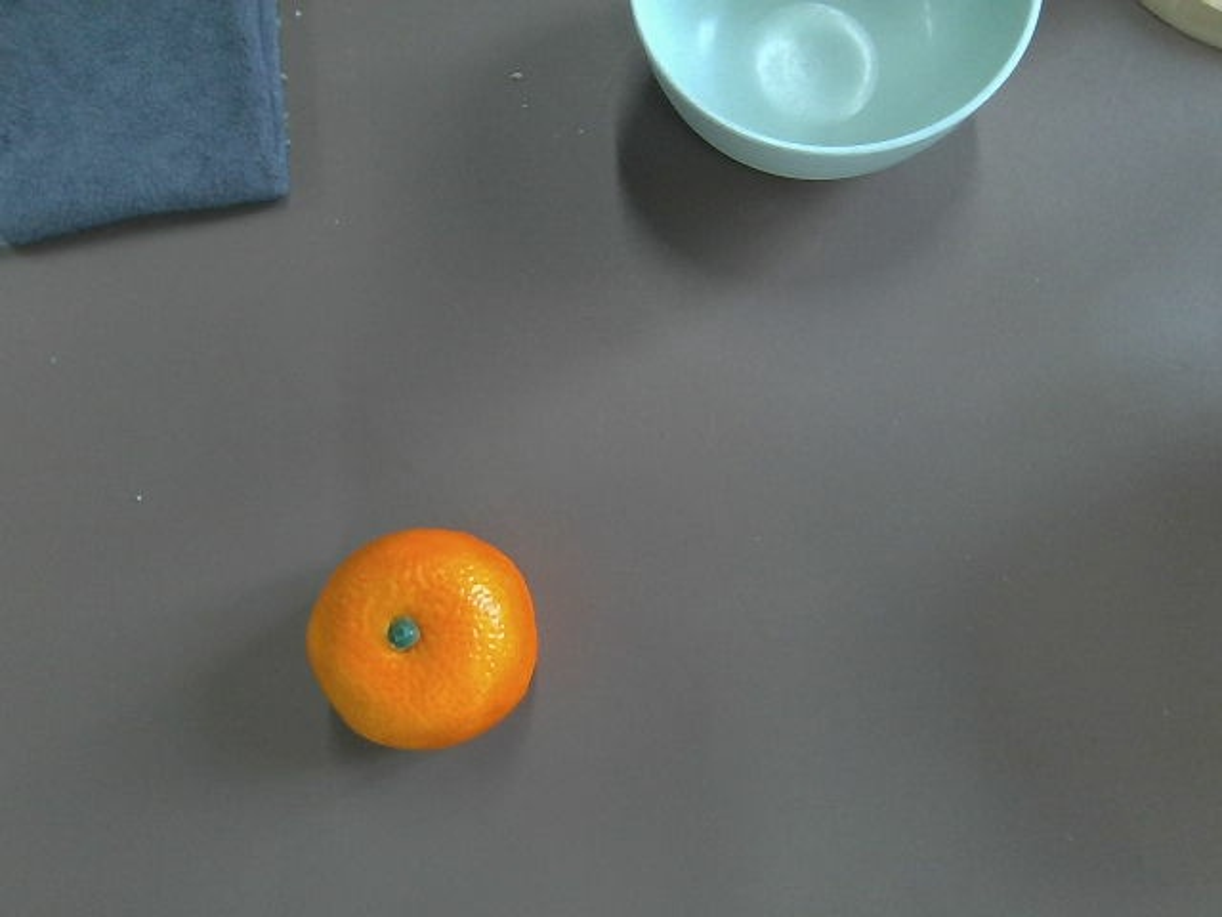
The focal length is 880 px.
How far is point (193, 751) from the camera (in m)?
0.318
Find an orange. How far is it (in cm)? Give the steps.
Position in the image: (422, 640)
Opposite edges: (308, 639), (535, 639)
Apparent span = 535 - 308 = 227 px
True span ≈ 7.0 cm
Distance from the camera = focal length × true span / apparent span = 880 × 7.0 / 227 = 27.1 cm
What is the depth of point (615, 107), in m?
0.350
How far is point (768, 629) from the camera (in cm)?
31.2
